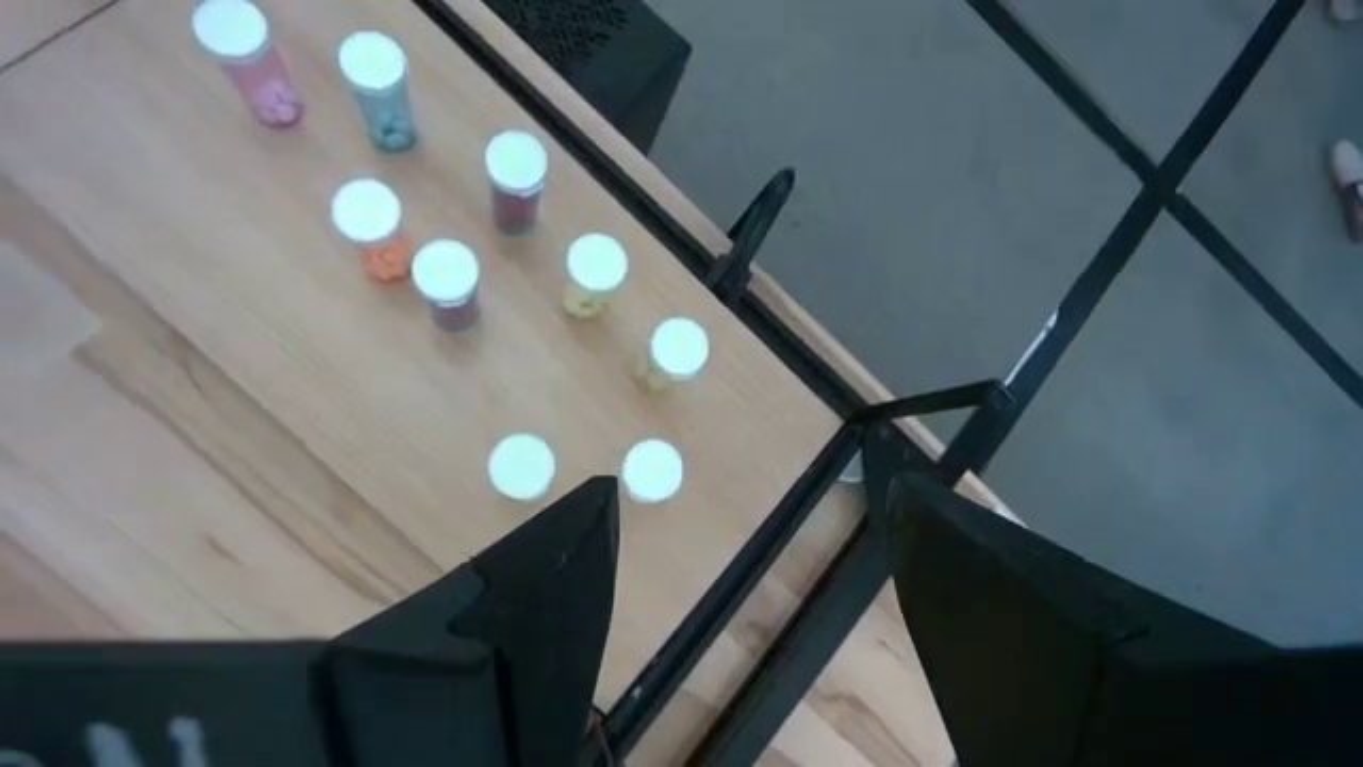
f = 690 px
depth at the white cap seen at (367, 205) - 0.28 m.
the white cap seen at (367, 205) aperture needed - 0.03 m.
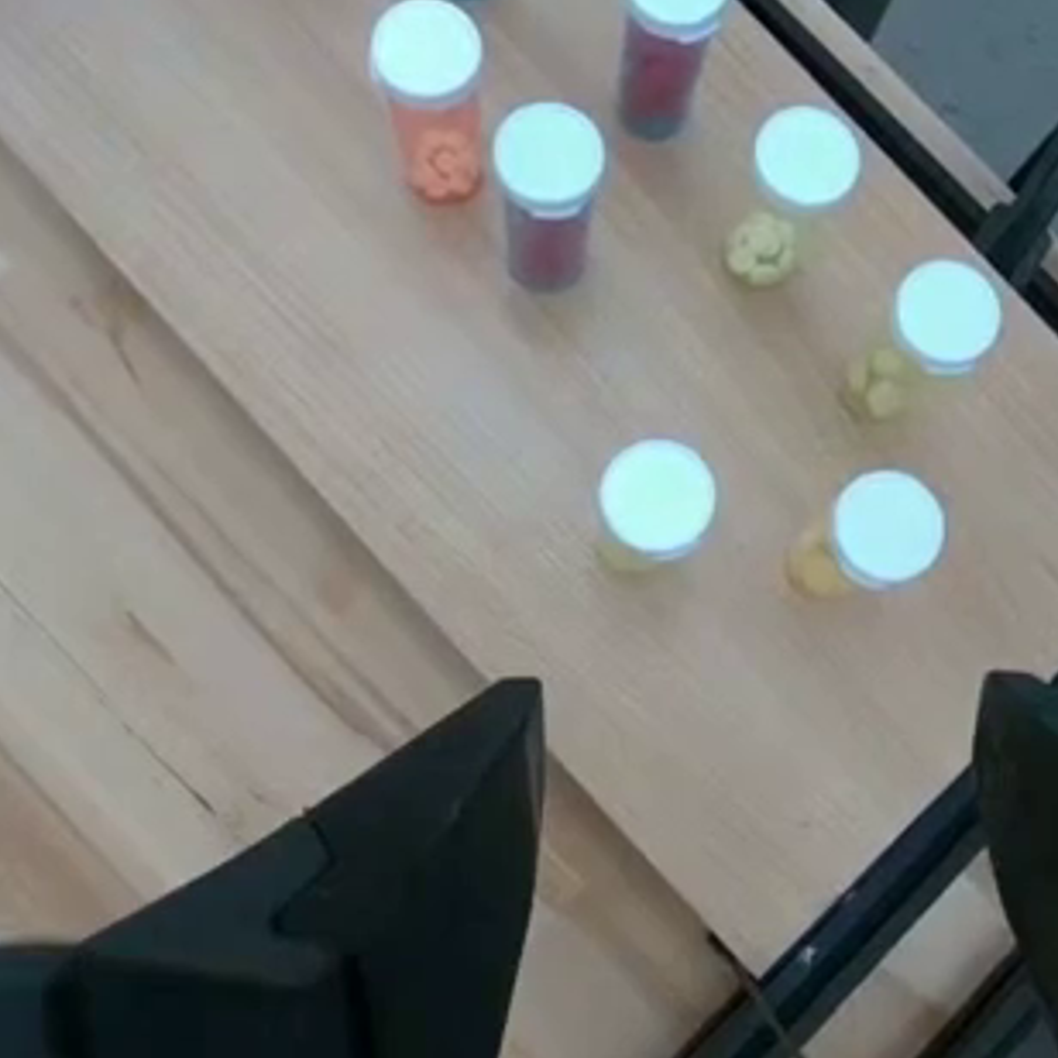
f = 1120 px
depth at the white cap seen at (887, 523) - 0.26 m.
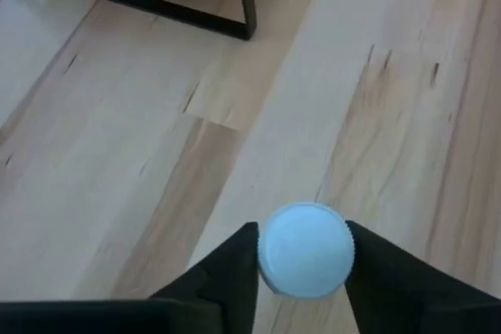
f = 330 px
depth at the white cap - 0.09 m.
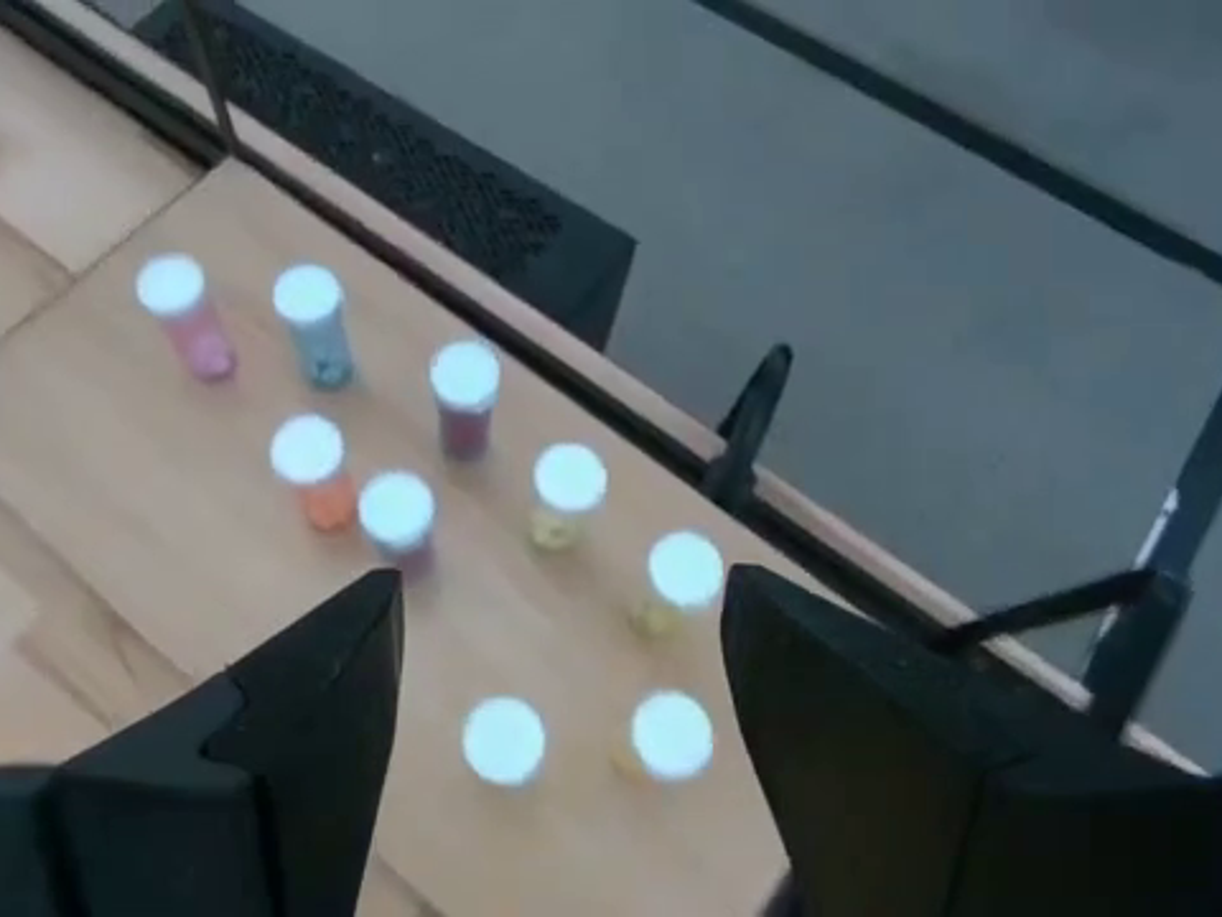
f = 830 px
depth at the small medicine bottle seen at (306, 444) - 0.30 m.
